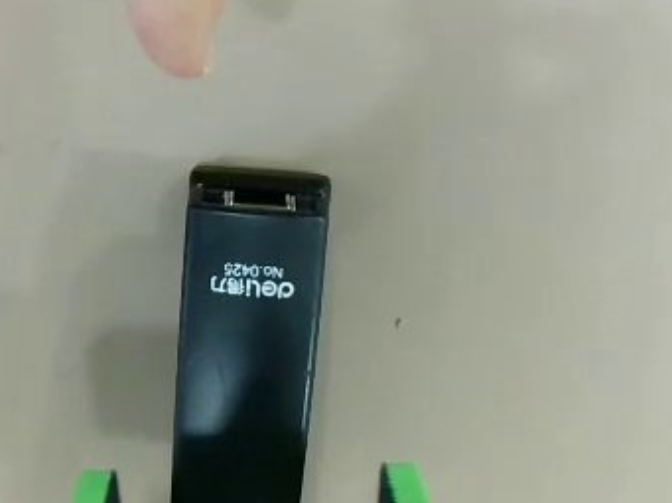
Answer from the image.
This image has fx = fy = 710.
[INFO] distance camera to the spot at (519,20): 161 mm
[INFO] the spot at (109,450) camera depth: 188 mm
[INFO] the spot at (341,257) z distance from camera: 176 mm
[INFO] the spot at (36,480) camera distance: 189 mm
